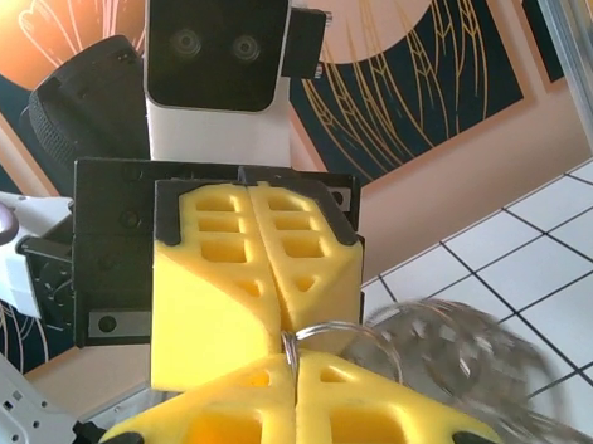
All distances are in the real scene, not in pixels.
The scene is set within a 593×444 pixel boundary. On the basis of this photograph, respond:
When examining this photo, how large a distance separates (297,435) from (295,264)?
0.168 feet

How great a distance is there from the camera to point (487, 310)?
0.555 metres

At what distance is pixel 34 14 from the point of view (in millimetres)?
615

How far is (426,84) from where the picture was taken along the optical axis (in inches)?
27.90

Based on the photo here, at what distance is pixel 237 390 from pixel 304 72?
4.67 inches

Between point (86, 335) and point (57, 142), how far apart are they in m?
0.106

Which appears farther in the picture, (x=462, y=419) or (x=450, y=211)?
(x=450, y=211)

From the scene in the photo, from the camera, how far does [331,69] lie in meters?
0.687

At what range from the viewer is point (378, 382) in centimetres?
7.8

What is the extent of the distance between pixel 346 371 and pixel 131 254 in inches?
4.06

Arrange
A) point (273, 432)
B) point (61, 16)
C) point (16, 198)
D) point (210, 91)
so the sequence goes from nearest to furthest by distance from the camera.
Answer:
point (273, 432) < point (210, 91) < point (16, 198) < point (61, 16)

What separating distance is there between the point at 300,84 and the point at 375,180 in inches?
7.09

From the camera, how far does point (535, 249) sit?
0.601 meters

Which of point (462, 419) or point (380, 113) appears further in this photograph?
point (380, 113)

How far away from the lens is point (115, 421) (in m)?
0.735

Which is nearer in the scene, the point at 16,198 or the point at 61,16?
the point at 16,198

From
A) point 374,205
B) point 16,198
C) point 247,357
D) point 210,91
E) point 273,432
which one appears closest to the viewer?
point 273,432

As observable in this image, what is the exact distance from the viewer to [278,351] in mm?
95

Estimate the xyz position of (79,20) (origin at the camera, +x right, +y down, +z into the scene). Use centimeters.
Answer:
(-28.2, -26.2, 62.5)

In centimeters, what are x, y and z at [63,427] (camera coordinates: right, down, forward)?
(-21.0, 18.5, 45.1)

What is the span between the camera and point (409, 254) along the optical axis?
788mm

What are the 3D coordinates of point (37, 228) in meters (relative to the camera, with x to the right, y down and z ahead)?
(-0.154, 0.004, 0.292)

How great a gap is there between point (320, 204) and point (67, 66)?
14.4 cm
